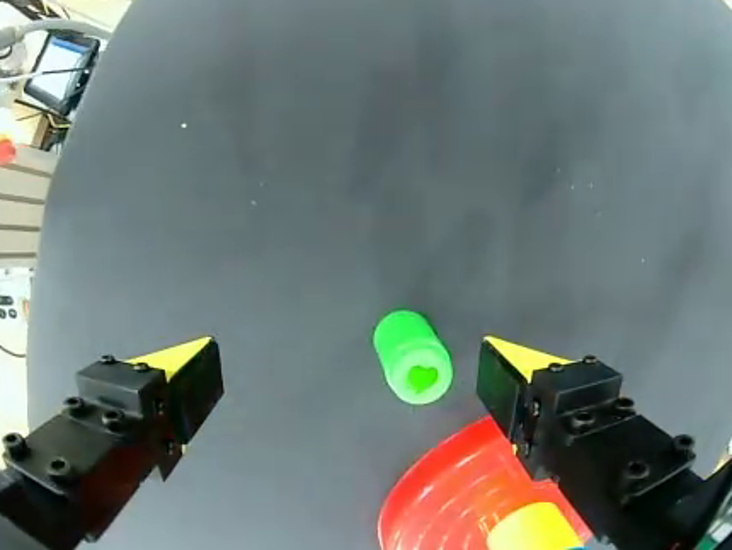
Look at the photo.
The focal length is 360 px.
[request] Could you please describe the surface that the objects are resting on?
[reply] The objects are resting on a smooth, dark grey surface with a curved edge.
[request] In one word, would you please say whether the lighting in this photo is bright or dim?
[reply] Bright
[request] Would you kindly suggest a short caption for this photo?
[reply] A robot gripper's two black jaws reach toward a small green cylinder on a dark tabletop.
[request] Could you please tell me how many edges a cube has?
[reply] A cube has 12 edges.
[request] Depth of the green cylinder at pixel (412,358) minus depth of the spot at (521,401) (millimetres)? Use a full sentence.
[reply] Measured from the camera, the green cylinder at pixel (412,358) sits behind the spot at (521,401) by 42 mm.
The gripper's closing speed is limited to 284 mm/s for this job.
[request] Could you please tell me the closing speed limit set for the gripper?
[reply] The gripper's closing speed is limited to 284 mm/s.
